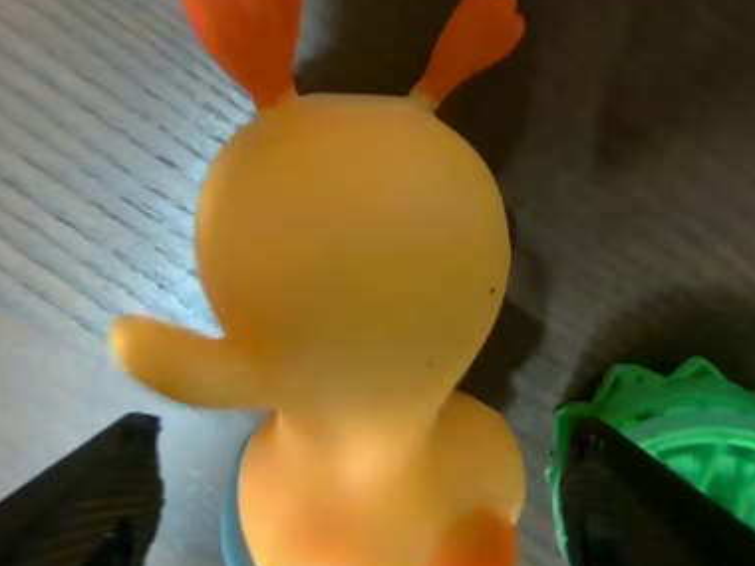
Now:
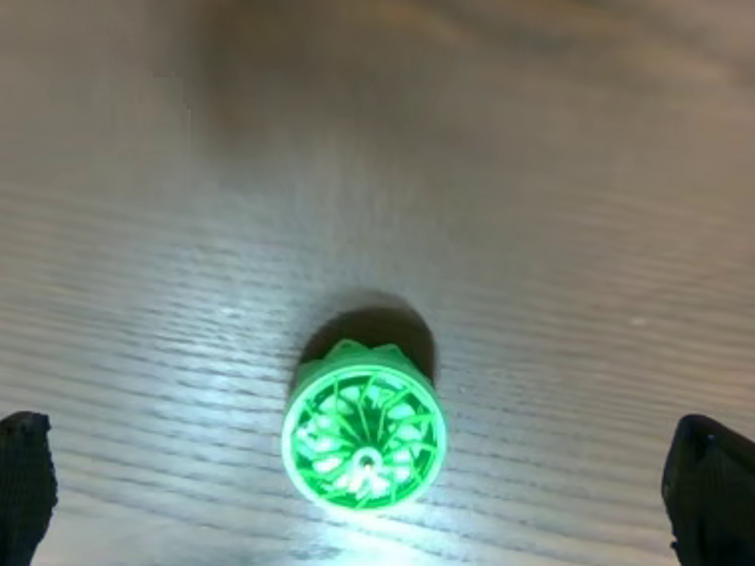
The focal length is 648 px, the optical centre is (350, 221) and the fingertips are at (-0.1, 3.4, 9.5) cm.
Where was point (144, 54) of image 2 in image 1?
out of view
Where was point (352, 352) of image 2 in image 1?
[728, 395]
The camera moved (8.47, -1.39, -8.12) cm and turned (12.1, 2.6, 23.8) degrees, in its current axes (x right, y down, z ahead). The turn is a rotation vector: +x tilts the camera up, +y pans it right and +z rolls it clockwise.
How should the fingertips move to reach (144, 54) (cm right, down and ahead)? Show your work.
In image 1: out of view, so can't triangulate
Depth by eye ~ 19.8 cm
Right of the camera = (x - centre x) * depth / focal length = (144 - 350) * 19.8 / 648 = -6.3 cm
Down from the camera = (y - centre y) * depth / focal length = (54 - 221) * 19.8 / 648 = -5.1 cm
Offset = (right, down, depth) - fingertips = (-6.3, -5.1, 19.8) - (-0.1, 3.4, 9.5) = (-6.2, -8.5, 10.3) cm
Between the fingers? no
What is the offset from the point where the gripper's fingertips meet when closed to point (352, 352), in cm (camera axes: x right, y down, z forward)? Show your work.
In image 1: (728, 395)
Lens distortion: small
Without the rotation = (728, 395) rotated by (-12.1, -2.6, -23.8) degrees = (776, 368)
Shift in x = 776 - 352 = 424 px
Pixels from centre = 776 - 350 = 426 px
Depth = (focal length * move right - pixels from centre * move ahead) / shift = (648 * 8.47 - 426 * (-8.12)) / 424 = (5488.56 - (-3459.12)) / 424 = 8947.68 / 424 = 21.1 cm
Right of the camera = (x - centre x) * depth / focal length = (352 - 350) * 21.1 / 648 = 0.1 cm
Down from the camera = (y - centre y) * depth / focal length = (352 - 221) * 21.1 / 648 = 4.3 cm
Offset = (right, down, depth) - fingertips = (0.1, 4.3, 21.1) - (-0.1, 3.4, 9.5) = (0.2, 0.9, 11.6) cm
Between the fingers? no
